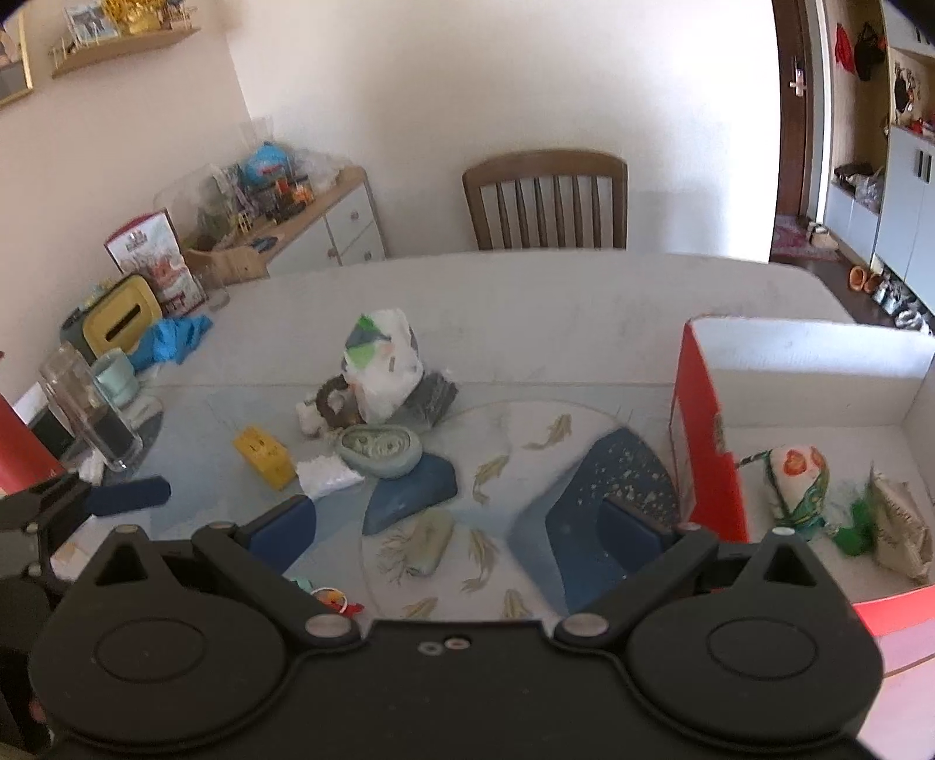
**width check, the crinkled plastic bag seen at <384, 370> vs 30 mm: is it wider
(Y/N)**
Y

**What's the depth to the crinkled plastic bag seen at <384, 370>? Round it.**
It's 38 cm away.

